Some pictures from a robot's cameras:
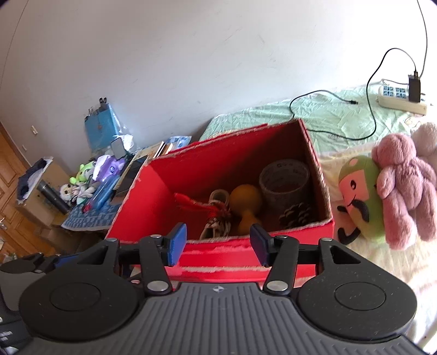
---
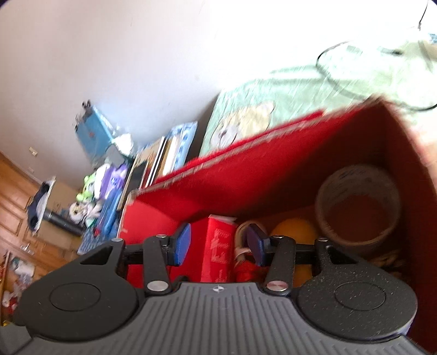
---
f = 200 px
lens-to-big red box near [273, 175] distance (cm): 19.6
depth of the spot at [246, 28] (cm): 39.2
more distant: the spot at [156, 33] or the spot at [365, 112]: spot at [156, 33]
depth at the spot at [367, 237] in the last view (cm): 16.7
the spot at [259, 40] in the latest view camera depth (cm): 41.6
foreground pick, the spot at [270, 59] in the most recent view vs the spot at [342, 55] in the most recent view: spot at [342, 55] in the most recent view
